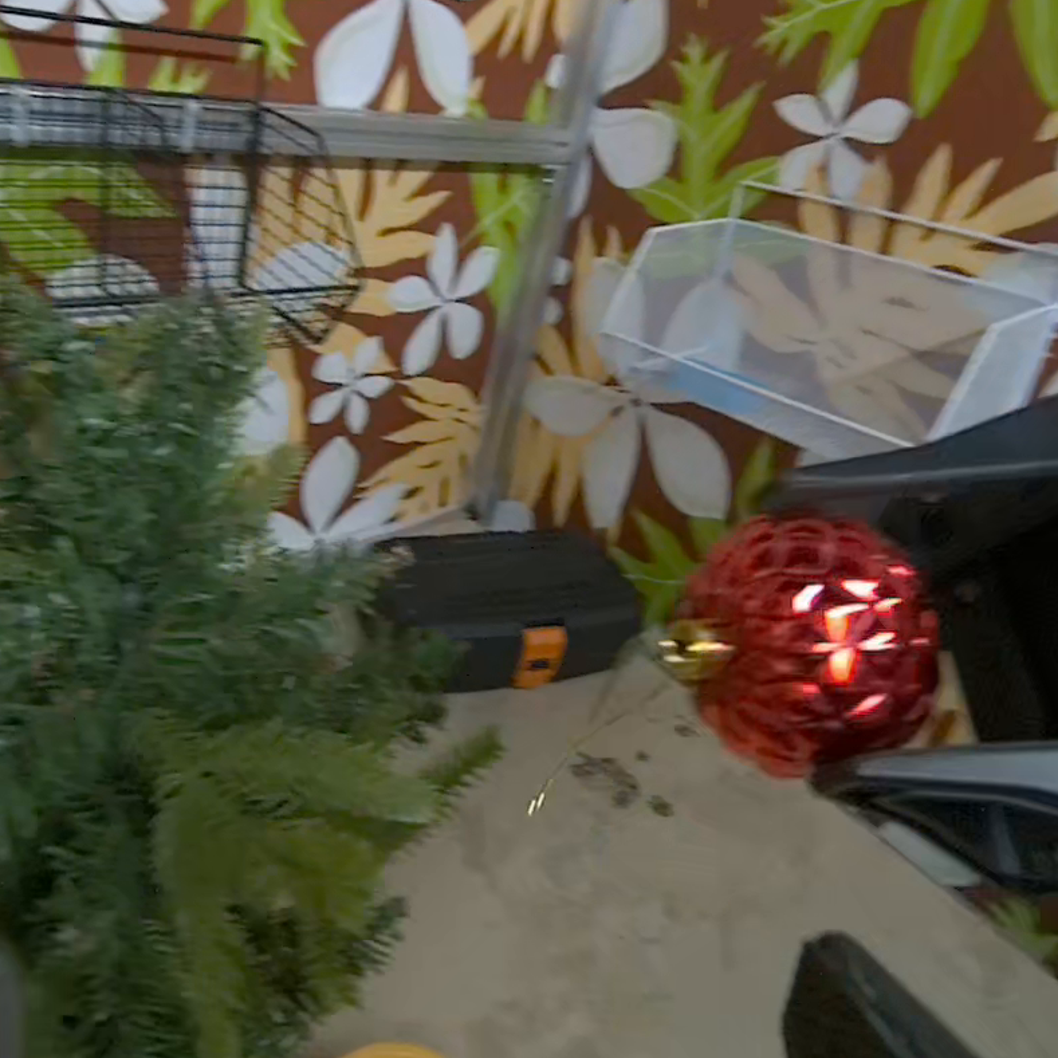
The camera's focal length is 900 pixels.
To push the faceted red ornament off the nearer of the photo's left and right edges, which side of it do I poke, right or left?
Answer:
left
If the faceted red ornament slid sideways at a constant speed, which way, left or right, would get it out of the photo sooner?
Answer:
right
